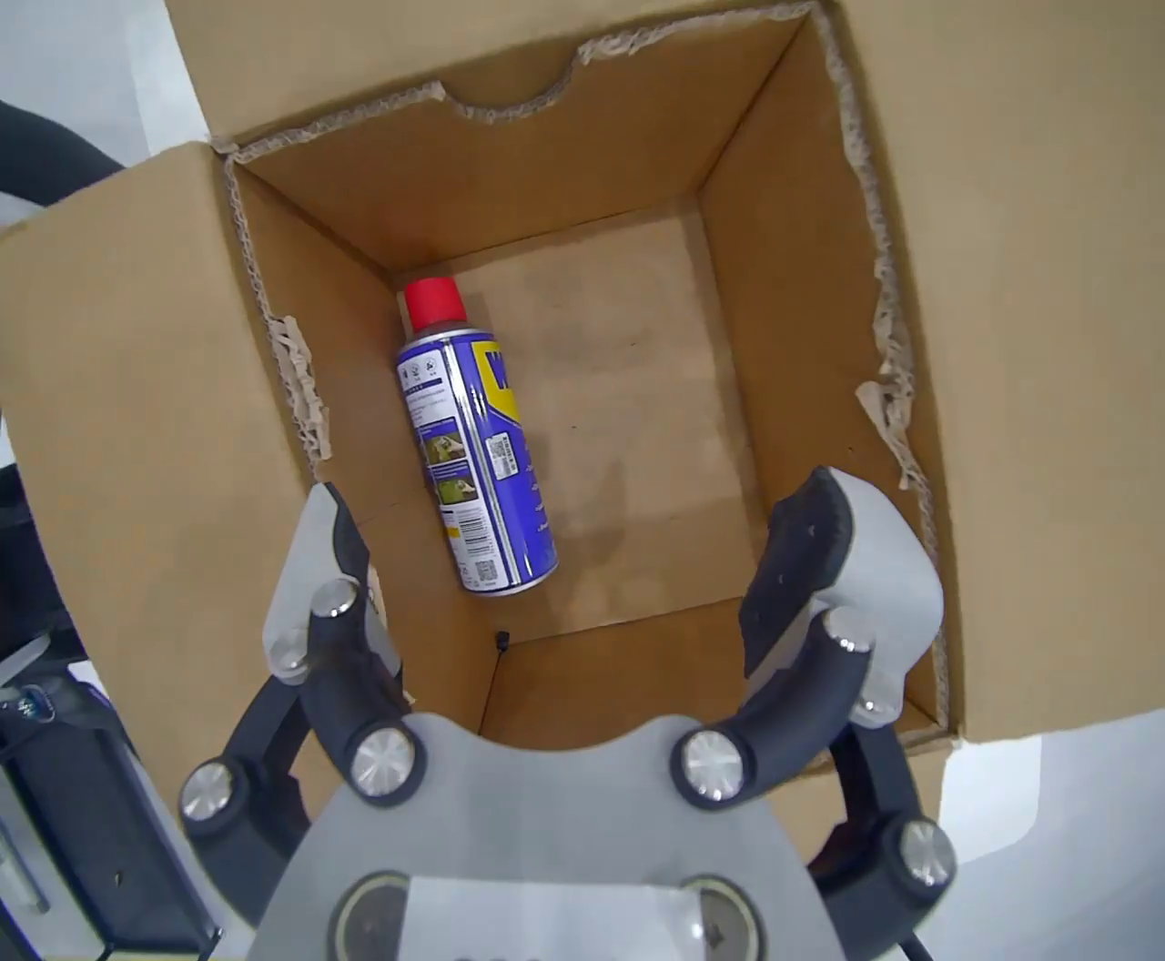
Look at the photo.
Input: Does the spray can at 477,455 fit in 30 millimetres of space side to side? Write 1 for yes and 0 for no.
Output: 0
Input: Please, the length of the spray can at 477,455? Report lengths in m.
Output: 0.192 metres
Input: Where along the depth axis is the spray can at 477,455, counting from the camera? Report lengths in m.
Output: 0.249 metres
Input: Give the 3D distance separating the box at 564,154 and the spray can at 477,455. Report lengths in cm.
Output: 15.9 centimetres
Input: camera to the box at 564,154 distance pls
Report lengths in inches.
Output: 8.0 inches
